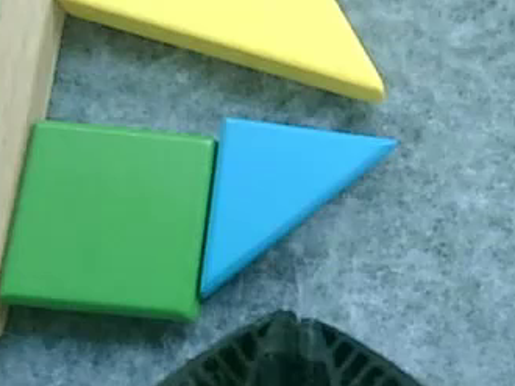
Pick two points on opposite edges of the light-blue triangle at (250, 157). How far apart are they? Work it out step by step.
True span ≈ 2.5 cm
Opposite edges: (223, 123), (300, 221)
Span in pixels = √((300 − 223)² + (221 − 123)²) = 125 px
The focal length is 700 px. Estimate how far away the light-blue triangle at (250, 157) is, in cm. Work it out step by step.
Distance = focal length × true span / span in pixels = 700 × 2.5 / 125 = 14.0 cm
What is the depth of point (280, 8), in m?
0.144
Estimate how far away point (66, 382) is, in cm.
13.5
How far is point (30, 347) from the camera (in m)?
0.136
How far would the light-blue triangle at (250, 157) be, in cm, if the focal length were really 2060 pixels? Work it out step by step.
Distance = focal length × true span / span in pixels = 2060 × 2.5 / 125 = 41.2 cm
